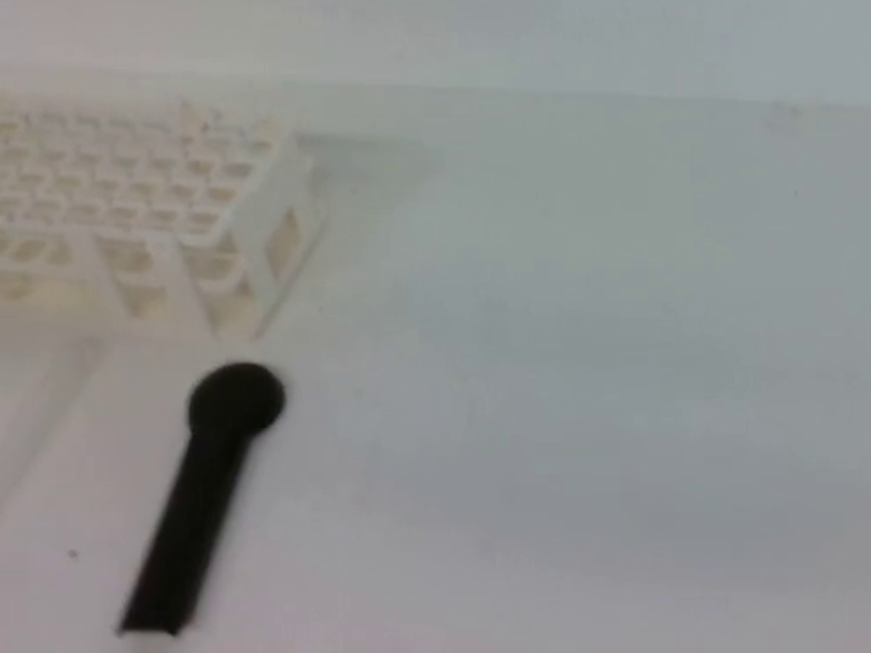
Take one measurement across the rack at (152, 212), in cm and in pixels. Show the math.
Physical size ≈ 11.8 cm
Opposite edges: (148, 332), (162, 100)
Size in pixels = √((162 - 148)² + (332 - 100)²) = 232 px
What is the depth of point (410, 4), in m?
0.607
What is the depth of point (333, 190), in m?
0.574
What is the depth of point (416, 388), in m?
0.481
